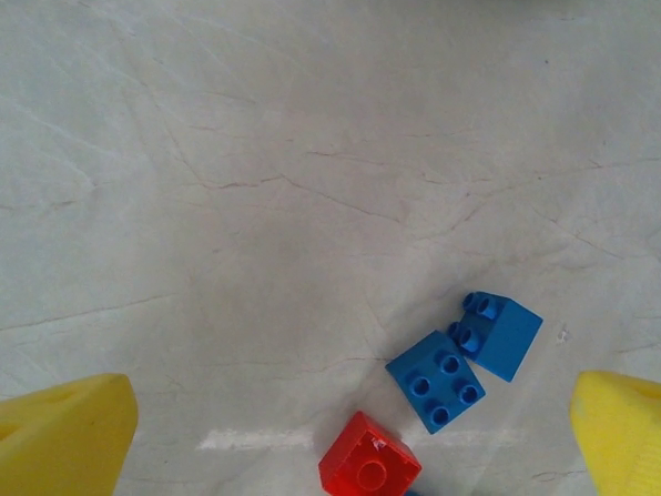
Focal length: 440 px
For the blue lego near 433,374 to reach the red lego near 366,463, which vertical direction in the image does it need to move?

down

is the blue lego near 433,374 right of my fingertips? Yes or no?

Yes

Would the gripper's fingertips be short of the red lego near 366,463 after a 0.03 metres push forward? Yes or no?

Yes

